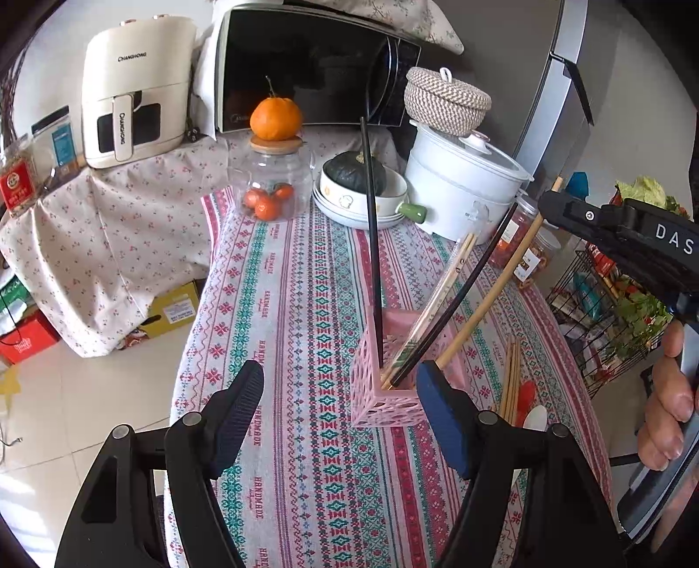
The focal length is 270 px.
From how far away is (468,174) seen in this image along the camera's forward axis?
0.365 metres

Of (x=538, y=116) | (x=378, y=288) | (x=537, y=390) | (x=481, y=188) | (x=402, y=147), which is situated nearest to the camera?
(x=378, y=288)

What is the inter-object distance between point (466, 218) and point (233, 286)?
0.390 metres

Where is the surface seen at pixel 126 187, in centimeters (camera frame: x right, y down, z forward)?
(-40.5, -20.2, 35.1)

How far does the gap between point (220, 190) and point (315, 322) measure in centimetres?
37.4

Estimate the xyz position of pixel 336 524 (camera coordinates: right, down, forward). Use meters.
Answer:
(-0.005, 0.201, 0.171)

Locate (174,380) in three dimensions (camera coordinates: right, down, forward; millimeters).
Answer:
(-391, 201, 517)

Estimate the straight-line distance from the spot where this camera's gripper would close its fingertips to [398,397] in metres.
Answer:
0.060

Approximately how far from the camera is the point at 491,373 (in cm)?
30.3

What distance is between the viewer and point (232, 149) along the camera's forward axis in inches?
17.66

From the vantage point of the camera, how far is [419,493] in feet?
0.650

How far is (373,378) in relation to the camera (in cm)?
17.1

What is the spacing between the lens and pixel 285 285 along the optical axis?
337mm

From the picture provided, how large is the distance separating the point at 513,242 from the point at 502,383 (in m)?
0.261

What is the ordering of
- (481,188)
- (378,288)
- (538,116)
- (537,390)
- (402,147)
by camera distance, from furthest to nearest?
(402,147)
(538,116)
(481,188)
(537,390)
(378,288)

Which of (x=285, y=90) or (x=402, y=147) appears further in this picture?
(x=402, y=147)

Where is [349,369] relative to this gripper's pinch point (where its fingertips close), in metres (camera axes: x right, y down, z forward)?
(0.009, 0.045, 0.150)

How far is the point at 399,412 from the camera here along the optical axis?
0.209 meters

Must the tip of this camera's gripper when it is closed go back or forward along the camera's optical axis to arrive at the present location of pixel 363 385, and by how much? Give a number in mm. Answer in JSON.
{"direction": "forward", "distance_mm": 79}

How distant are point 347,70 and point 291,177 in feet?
0.907

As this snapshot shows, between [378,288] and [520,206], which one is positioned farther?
[520,206]

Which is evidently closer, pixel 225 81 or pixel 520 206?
pixel 225 81

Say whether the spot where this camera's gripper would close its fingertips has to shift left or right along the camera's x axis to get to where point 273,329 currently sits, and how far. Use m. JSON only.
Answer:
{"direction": "left", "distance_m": 0.076}

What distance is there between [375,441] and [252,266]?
265mm

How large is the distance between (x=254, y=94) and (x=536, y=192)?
788 mm

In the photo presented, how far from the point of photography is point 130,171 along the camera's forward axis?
0.342m

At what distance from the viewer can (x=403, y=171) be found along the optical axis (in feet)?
2.455
